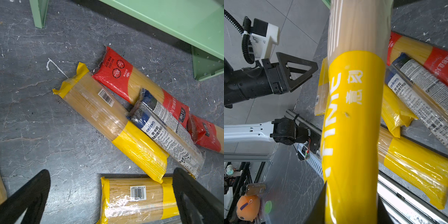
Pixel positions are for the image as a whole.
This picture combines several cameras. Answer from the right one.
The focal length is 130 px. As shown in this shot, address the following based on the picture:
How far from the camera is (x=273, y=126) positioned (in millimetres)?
480

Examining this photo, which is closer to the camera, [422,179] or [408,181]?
[422,179]

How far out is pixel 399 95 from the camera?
0.295 meters

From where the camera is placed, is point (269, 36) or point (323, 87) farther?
point (323, 87)

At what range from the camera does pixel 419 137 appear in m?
0.273

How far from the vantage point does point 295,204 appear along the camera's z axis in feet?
1.733

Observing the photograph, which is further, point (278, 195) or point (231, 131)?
point (278, 195)

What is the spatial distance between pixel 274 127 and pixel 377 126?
485mm

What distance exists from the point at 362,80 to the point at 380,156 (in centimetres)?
29.0

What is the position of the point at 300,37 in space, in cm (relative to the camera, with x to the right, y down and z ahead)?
(-20.9, -41.7, 78.0)

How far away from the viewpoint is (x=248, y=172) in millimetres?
1049

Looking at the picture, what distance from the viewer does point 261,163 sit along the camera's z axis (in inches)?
35.74

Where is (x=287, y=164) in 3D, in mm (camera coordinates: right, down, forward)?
(-232, 242, 651)

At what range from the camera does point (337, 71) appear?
0.231 ft

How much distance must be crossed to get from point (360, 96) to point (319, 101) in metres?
0.499

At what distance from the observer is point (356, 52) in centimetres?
6.7

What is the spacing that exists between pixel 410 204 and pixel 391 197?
0.042 metres

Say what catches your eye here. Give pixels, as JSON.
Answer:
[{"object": "long yellow-and-clear bag", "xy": [353, 116]}]
